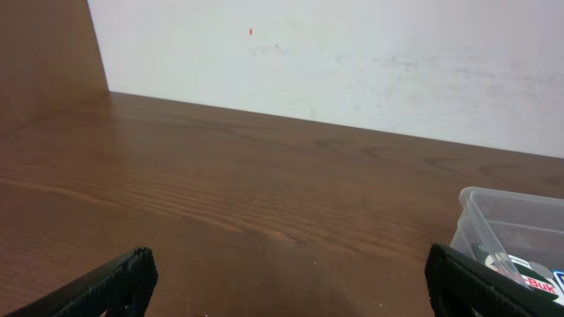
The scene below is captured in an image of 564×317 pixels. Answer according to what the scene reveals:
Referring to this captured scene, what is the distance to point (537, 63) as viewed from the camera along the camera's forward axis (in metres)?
0.50

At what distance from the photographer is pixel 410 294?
277mm

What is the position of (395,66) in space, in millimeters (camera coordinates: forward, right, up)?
(539, 211, 176)

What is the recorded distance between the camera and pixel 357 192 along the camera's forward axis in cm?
41.3

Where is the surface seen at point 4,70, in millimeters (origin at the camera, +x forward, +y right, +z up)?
(482, -474, 151)

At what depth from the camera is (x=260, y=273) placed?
28.7 cm

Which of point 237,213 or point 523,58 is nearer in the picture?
point 237,213

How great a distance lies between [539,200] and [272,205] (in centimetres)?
28.2

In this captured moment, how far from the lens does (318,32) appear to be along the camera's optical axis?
1.754 feet

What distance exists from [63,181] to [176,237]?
0.658 ft

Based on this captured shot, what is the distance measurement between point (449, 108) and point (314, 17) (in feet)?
1.04

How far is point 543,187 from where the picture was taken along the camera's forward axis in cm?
46.0

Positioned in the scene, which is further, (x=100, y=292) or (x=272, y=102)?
(x=272, y=102)

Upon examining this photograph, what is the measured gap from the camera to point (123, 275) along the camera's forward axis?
0.08 m

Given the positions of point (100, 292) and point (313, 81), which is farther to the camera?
point (313, 81)

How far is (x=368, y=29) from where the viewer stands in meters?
0.52

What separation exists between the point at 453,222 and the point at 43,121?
713 millimetres
